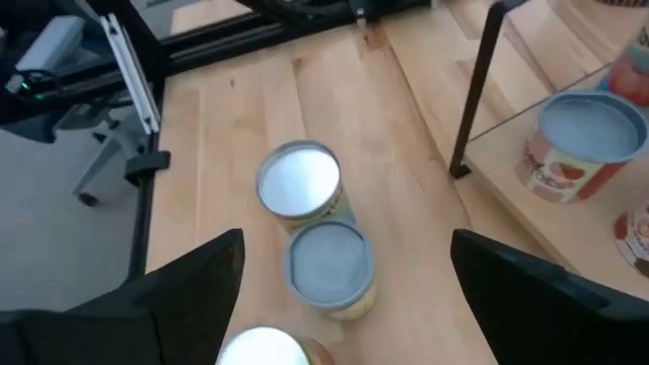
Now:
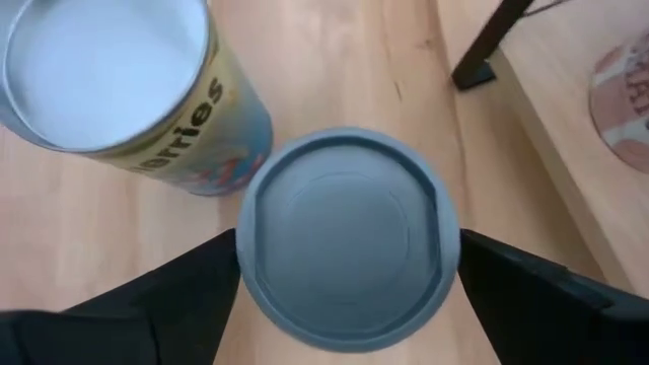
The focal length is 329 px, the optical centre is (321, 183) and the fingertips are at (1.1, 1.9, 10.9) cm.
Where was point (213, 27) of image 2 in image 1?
[339, 172]
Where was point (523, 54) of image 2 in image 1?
[479, 158]
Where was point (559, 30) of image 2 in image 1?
[492, 145]
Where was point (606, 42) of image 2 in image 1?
[515, 146]
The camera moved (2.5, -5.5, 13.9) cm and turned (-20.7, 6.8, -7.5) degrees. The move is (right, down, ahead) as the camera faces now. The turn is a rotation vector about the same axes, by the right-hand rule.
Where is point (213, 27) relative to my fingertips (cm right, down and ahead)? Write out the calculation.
Same point in image 1: (339, 172)
Lens distortion: small
Corrected for the turn = (339, 172) rotated by (20.7, -6.8, 7.5) degrees = (309, 46)
Parallax in x = 309 − 213 = 96 px
Pixels from centre = 309 − 321 = -12 px
Depth = (focal length × move right − pixels from centre × move ahead) ÷ parallax = (329 × 2.5 − (-12) × 13.9) ÷ 96 = (822.5 − (-166.8)) ÷ 96 = 989.3 ÷ 96 = 10.3 cm
Right of the camera = (x − centre x) × depth ÷ focal length = (213 − 321) × 10.3 ÷ 329 = -3.4 cm
Down from the camera = (y − centre y) × depth ÷ focal length = (27 − 183) × 10.3 ÷ 329 = -4.9 cm
From the fingertips = (right, down, depth) − fingertips = (-3.4, -4.9, 10.3) − (1.1, 1.9, 10.9) = (-4.5, -6.8, -0.6) cm
Between the fingers? no
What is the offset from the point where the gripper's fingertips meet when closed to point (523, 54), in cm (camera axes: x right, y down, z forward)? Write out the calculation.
Same point in image 1: (479, 158)
Lens distortion: small
Corrected for the turn = (479, 158) rotated by (20.7, -6.8, 7.5) degrees = (454, 54)
Parallax in x = 454 − 523 = -69 px
Pixels from centre = 454 − 321 = 133 px
Depth = (focal length × move right − pixels from centre × move ahead) ÷ parallax = (329 × 2.5 − 133 × 13.9) ÷ (-69) = (822.5 − 1848.7) ÷ (-69) = -1026.2 ÷ (-69) = 14.9 cm
Right of the camera ≈ 9.3 cm
Down from the camera ≈ -5.9 cm
From the fingertips = (right, down, depth) − fingertips = (9.3, -5.9, 14.9) − (1.1, 1.9, 10.9) = (8.2, -7.8, 4.0) cm
Between the fingers? no
